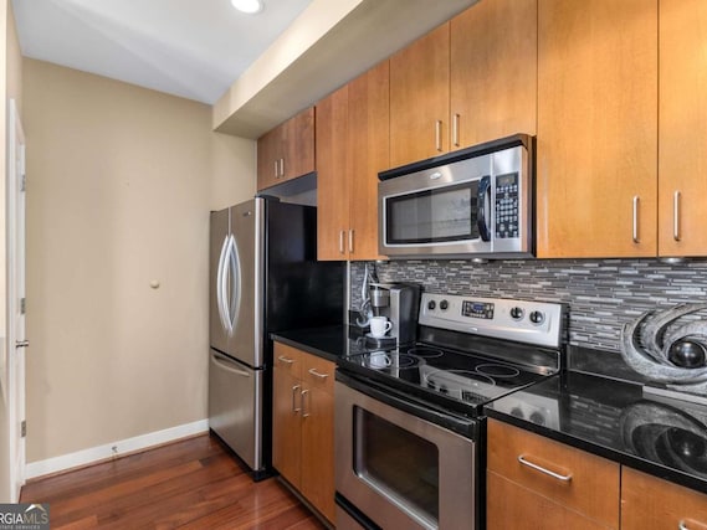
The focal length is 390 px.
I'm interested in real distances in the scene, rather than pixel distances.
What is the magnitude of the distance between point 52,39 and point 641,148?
9.32ft

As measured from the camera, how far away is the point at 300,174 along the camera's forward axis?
8.46 ft

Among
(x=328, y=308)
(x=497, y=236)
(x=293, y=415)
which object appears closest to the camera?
(x=497, y=236)

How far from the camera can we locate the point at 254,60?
2.35m

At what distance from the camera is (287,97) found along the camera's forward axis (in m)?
2.40

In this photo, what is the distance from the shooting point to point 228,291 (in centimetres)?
263

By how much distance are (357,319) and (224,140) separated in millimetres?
1777

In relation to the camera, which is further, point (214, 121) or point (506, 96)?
point (214, 121)

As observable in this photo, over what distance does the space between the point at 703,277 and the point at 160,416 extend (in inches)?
125

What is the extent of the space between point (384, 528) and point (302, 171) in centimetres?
198

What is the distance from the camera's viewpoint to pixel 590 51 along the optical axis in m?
1.17

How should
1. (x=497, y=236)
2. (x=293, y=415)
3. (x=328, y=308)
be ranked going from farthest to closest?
(x=328, y=308), (x=293, y=415), (x=497, y=236)

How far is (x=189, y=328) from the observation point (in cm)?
297

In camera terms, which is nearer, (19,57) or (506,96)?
(506,96)

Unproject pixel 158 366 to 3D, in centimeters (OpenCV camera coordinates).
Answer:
(-139, 73, 286)

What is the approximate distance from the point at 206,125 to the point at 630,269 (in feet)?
9.53

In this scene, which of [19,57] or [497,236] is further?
[19,57]

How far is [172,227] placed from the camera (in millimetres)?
2904

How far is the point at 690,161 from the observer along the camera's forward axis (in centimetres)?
99

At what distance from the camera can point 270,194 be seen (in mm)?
3391

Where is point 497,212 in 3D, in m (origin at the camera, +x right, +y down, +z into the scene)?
(0.52, -0.19, 1.38)

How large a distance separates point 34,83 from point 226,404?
7.61 ft

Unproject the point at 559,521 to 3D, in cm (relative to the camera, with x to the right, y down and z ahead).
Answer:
(52, 65, 96)
